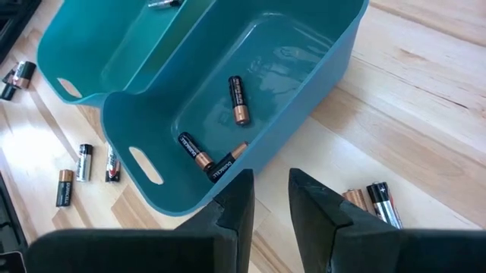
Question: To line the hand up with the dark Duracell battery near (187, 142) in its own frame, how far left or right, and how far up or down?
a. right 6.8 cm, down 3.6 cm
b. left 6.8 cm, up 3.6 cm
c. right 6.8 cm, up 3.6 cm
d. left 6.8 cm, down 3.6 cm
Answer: d

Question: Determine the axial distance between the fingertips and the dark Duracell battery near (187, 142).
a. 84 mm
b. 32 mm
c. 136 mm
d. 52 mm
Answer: c

